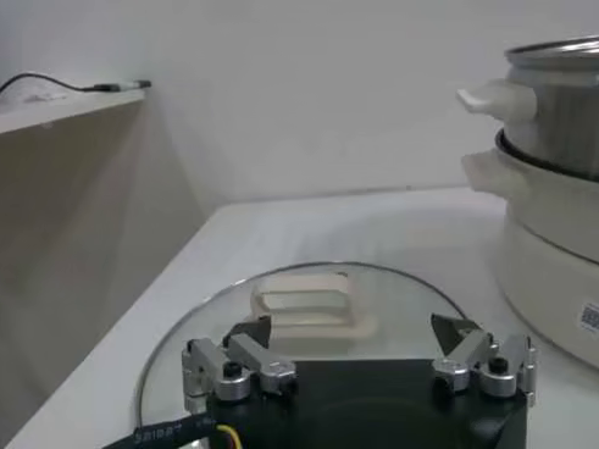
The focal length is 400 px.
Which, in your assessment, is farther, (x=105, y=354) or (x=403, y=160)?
(x=403, y=160)

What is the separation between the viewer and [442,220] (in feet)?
1.794

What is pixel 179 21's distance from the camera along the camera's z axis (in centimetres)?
63.2

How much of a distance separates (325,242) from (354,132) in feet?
0.705

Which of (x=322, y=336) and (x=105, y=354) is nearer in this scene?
(x=322, y=336)

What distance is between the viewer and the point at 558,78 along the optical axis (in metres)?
0.236

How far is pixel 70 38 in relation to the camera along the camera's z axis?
672mm

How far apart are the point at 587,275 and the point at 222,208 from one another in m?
0.576

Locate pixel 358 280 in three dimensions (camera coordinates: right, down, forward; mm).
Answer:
(64, 61, 434)

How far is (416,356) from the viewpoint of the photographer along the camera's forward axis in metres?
0.323

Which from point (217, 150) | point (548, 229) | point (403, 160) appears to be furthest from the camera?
point (217, 150)

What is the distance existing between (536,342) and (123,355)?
1.209 ft

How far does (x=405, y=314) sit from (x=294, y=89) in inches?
16.44

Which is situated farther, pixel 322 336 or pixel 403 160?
pixel 403 160

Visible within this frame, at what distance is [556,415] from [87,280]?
86.6 centimetres

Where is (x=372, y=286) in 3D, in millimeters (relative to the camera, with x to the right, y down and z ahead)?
(78, 65, 421)

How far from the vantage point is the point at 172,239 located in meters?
0.793

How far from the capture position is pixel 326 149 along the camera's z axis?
67.3 centimetres

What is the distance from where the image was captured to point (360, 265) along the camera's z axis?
18.20 inches

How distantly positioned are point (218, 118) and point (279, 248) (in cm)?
27.3

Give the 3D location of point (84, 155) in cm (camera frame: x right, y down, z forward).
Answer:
(-38.4, -12.4, 75.0)

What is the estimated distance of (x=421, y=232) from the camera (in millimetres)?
525

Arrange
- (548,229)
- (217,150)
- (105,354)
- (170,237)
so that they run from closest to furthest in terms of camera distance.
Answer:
(548,229)
(105,354)
(217,150)
(170,237)
